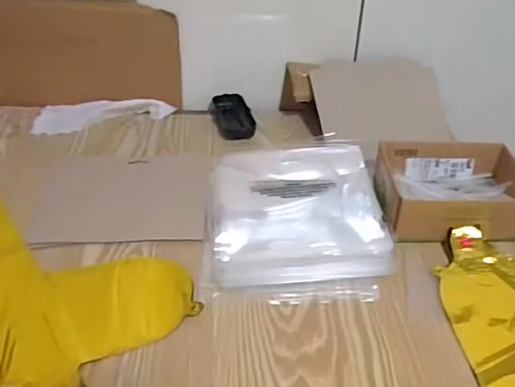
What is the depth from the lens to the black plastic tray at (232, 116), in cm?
81.5
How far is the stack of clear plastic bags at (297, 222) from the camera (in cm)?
65.5
